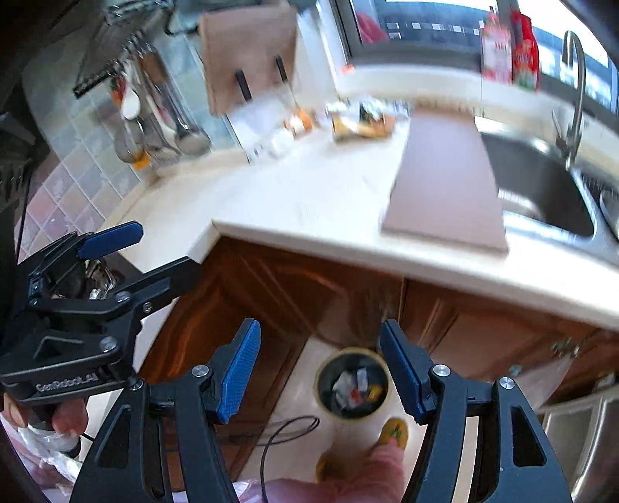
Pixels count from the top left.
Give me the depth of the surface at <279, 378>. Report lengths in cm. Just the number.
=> 87.6
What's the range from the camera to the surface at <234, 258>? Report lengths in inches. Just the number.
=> 20.4
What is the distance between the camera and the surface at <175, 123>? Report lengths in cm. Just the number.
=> 45.4
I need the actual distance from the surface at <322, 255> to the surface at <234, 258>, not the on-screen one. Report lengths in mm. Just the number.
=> 245
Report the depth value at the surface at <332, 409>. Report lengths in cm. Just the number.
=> 71.8
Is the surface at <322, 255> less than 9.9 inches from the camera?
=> nope
